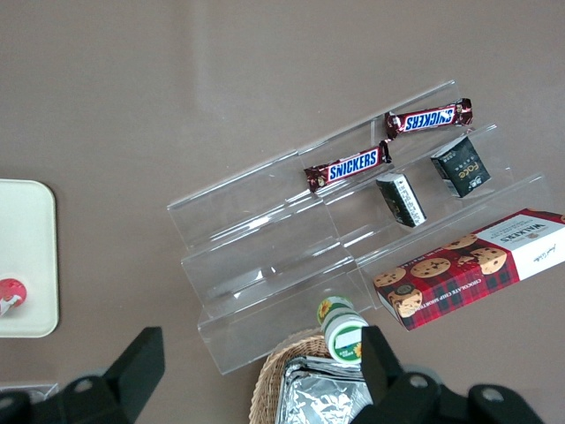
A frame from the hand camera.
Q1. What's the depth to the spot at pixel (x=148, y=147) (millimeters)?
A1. 551 mm

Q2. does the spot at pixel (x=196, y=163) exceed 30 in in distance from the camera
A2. no

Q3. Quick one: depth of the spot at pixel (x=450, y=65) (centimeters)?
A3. 56.7 cm

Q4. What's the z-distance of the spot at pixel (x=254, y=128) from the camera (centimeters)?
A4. 55.9 cm

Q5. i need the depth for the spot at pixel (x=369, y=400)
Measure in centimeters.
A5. 57.1 cm

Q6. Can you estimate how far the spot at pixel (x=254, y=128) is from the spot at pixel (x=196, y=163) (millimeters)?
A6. 109 mm

